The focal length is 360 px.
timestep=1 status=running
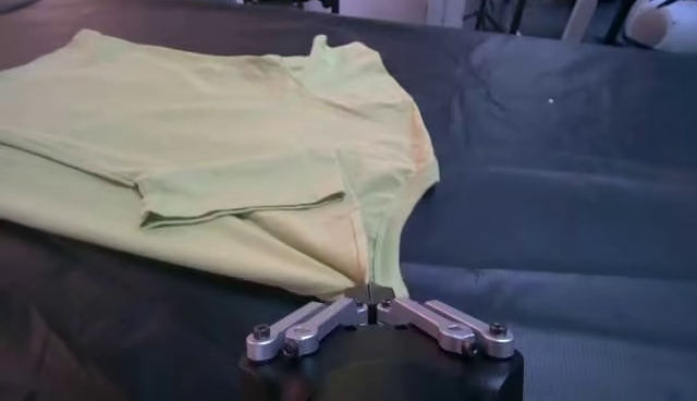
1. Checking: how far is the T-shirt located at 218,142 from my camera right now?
Maybe 376 mm.
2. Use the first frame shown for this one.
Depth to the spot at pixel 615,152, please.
It's roughly 358 mm from the lens.
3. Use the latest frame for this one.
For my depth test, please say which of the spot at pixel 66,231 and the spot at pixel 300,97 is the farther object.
The spot at pixel 300,97, it's more distant.
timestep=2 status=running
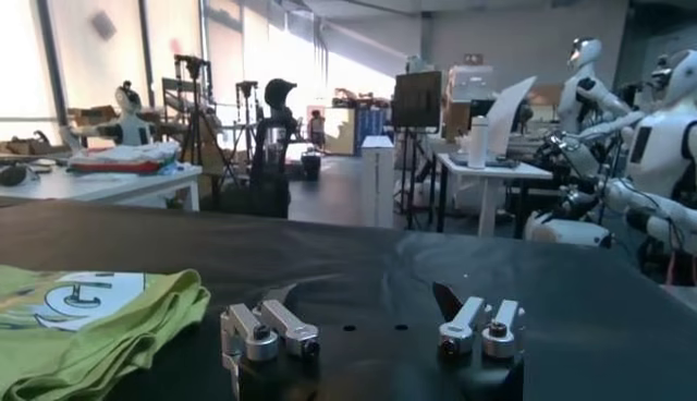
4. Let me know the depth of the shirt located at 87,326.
Looks like 305 mm.
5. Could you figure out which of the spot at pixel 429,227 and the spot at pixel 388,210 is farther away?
The spot at pixel 429,227 is further away.
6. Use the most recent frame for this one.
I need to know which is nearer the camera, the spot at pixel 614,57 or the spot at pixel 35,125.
I'd say the spot at pixel 35,125.
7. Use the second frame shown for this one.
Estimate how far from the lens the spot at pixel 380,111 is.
About 7258 mm from the camera.
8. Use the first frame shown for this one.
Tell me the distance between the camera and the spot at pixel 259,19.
The spot at pixel 259,19 sits about 607 mm away.
